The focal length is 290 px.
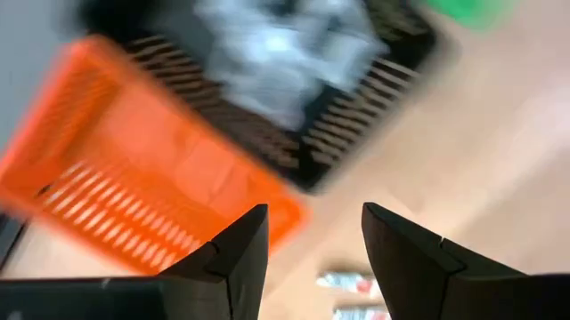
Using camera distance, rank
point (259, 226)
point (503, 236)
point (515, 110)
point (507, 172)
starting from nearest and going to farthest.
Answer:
point (259, 226)
point (515, 110)
point (507, 172)
point (503, 236)

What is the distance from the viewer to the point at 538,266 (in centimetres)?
28.5

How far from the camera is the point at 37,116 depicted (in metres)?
0.151

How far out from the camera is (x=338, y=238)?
0.257m

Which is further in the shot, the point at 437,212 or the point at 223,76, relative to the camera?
the point at 437,212

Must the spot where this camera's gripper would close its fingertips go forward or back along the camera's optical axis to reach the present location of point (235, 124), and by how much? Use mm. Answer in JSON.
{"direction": "forward", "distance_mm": 57}

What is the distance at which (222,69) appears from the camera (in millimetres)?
186

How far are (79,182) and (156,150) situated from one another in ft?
0.180

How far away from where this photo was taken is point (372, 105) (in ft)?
0.554

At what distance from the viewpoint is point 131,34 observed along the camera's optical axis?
17.1cm

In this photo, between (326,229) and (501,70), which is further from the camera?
(326,229)

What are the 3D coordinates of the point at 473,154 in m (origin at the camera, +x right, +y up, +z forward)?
(0.148, 0.007, 0.228)

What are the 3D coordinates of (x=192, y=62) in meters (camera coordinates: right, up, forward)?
(-0.060, 0.064, 0.184)

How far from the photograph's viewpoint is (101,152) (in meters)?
0.209

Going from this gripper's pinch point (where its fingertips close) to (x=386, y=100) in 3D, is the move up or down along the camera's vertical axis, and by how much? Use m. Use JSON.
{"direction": "up", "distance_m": 0.055}

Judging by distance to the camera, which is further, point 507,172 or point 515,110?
point 507,172

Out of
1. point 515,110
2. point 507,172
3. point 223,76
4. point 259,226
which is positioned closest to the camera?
point 259,226

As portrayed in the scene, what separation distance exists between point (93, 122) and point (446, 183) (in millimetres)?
275

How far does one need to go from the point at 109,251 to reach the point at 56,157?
0.246 ft

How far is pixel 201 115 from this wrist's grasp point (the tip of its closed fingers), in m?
0.085

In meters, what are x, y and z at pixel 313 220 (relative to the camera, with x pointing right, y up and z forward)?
(0.023, -0.050, 0.248)

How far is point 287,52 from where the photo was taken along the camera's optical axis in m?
0.184

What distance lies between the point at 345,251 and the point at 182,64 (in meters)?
0.204

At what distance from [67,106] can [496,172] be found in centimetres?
31.2

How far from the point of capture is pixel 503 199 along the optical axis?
0.248 metres

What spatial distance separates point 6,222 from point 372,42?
0.312 meters

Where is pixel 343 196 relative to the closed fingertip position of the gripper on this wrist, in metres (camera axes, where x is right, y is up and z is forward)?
(0.036, -0.008, 0.128)
